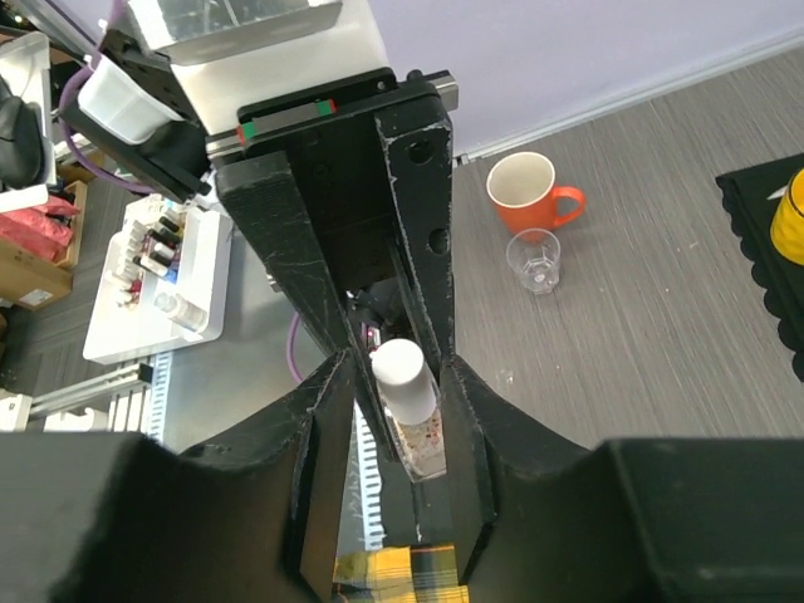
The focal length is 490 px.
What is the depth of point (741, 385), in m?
0.509
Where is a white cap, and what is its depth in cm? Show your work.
Position in the image: (406, 383)
Edges: (381, 392), (430, 371)
Size in pixels = √((430 - 381)² + (392 - 371)²) = 53 px
Physical size ≈ 1.6 cm
Distance = focal length · physical size / size in pixels = 490 · 1.6 / 53 = 14.8 cm
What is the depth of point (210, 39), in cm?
11.0
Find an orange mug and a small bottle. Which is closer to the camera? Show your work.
Orange mug: at (523, 191), depth ≈ 62.7 cm
Small bottle: at (177, 308), depth ≈ 74.6 cm
Compare the depths: 62.7 < 74.6
Closer: orange mug
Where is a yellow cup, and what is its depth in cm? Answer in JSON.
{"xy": [780, 226], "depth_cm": 51.6}
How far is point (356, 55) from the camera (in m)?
0.142
